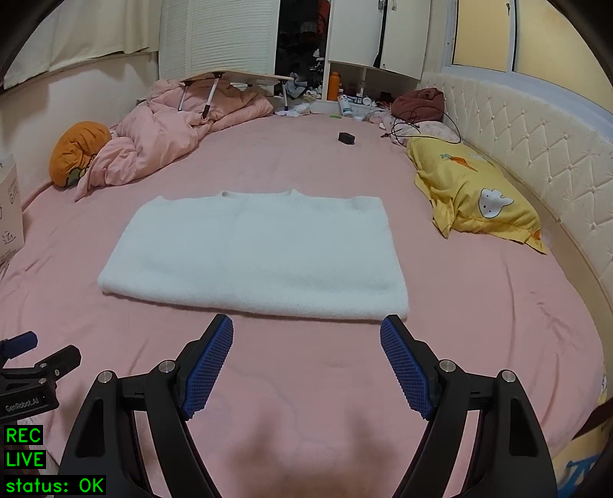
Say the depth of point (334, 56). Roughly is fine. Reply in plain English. Point (334, 56) has a depth from the camera of 1091 millimetres.
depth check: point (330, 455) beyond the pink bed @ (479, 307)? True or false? False.
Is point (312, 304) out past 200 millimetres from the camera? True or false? True.
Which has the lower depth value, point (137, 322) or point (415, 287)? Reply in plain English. Comparing point (137, 322) and point (415, 287), the smaller distance from the camera belongs to point (137, 322).
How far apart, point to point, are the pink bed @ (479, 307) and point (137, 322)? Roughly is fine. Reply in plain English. Measured in 3D, the distance from the pink bed @ (479, 307) to point (137, 322) is 528 millimetres.
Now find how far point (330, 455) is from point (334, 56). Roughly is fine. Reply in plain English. The straight-line distance between point (334, 56) and point (330, 455) is 1746 millimetres.
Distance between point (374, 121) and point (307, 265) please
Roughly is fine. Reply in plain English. Taking depth into account, point (374, 121) and point (307, 265) are 1257 millimetres apart.
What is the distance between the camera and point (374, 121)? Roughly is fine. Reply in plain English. The distance from the camera to point (374, 121) comes out to 1206 millimetres.
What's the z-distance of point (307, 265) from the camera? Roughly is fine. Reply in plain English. The depth of point (307, 265) is 352 millimetres.
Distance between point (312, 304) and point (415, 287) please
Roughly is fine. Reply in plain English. Measured in 3D, the distance from point (312, 304) to point (415, 287) is 170 millimetres.
